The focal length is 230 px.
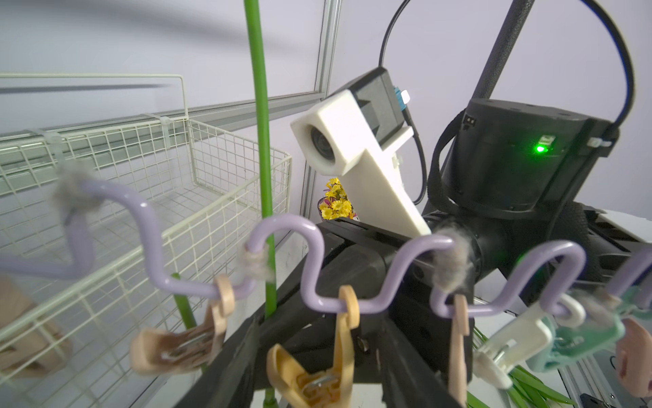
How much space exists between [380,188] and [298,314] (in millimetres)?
68

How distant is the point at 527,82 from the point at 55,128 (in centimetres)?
72.7

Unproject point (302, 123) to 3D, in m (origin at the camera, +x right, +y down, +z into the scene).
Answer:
(-0.008, -0.033, 0.104)

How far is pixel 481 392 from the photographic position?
448 mm

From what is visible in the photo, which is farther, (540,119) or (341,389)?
(540,119)

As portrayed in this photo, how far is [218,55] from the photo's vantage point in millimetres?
319

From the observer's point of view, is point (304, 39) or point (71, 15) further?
point (304, 39)

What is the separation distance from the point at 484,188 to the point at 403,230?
62 millimetres

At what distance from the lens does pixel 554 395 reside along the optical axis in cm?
42.7

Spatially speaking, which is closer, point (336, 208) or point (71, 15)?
point (71, 15)

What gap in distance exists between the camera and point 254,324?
0.283 feet

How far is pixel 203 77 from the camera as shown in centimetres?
30.8

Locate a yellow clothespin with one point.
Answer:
(318, 374)

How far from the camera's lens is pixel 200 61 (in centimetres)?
29.7

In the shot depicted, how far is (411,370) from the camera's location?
0.067 m

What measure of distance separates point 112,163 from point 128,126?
0.035 meters

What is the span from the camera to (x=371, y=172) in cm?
11.0

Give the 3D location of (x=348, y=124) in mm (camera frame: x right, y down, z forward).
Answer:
(12, -31, 99)
